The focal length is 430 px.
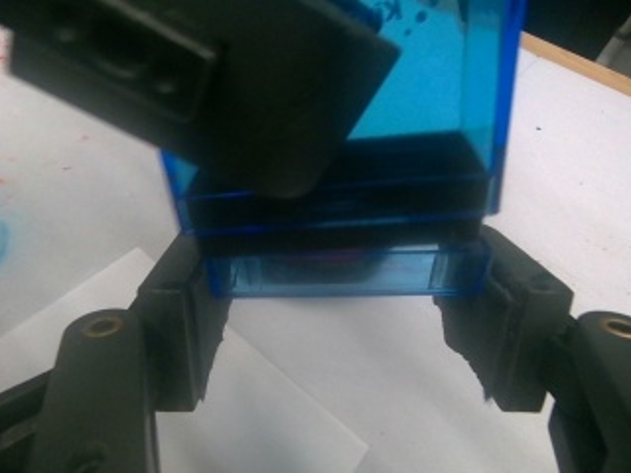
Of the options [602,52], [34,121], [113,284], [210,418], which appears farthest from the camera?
[602,52]

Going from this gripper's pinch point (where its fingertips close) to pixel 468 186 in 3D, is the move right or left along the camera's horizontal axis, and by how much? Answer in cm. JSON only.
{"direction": "right", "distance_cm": 1.9}

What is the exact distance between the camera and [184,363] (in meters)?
0.070

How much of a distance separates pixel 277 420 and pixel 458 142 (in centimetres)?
9.8

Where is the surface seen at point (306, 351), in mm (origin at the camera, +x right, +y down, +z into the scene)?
(-3, 39, 144)

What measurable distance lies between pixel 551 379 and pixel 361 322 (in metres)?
0.088

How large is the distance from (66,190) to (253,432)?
0.401 ft

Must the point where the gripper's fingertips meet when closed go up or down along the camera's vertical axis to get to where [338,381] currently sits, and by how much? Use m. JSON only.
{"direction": "down", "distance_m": 0.041}

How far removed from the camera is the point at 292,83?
0.161ft

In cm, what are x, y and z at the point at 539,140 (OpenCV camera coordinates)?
(13.3, -5.7, 25.9)

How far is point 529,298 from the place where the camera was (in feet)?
0.225

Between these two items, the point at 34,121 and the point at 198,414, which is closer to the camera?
the point at 198,414

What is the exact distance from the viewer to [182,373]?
2.78 inches

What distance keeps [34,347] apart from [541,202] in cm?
22.7

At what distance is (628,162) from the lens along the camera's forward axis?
26.1cm

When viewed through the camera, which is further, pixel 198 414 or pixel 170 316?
pixel 198 414

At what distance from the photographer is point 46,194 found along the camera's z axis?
0.550ft

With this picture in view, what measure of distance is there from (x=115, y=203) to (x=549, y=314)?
0.158 meters

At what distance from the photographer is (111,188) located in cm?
17.6

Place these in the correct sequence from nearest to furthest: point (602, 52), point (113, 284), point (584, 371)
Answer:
point (584, 371) → point (113, 284) → point (602, 52)

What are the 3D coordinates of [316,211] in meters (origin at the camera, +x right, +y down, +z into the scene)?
(0.000, -0.004, 0.073)

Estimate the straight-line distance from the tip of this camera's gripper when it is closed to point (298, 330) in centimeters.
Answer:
4.6

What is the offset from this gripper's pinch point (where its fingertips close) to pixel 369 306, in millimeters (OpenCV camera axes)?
(15, 20, 49)

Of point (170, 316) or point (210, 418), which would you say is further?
point (210, 418)

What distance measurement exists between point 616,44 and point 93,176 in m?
1.607

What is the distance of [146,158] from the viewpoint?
7.50 inches

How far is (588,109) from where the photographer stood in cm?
29.8
